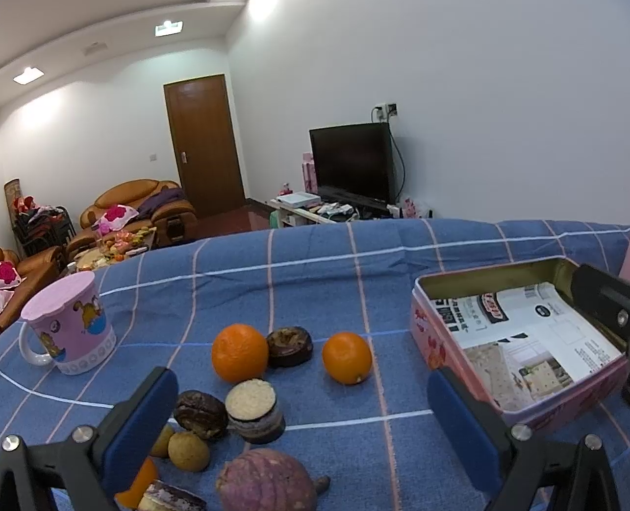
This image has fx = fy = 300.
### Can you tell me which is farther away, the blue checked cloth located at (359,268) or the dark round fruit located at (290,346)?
the blue checked cloth

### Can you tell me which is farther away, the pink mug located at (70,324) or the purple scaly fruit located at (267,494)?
the pink mug

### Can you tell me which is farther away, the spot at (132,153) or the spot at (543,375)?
the spot at (132,153)

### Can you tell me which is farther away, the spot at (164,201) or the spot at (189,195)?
the spot at (189,195)

